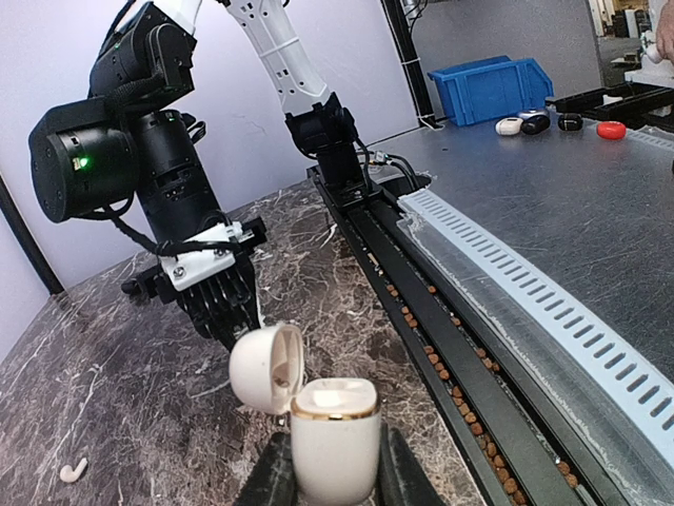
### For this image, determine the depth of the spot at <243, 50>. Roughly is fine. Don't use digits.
sixty-five centimetres

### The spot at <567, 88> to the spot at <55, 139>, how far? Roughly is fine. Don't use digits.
one hundred thirty-six centimetres

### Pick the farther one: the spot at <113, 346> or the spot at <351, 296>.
the spot at <113, 346>

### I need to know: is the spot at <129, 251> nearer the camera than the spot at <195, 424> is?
no

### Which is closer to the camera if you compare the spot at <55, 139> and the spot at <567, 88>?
the spot at <55, 139>

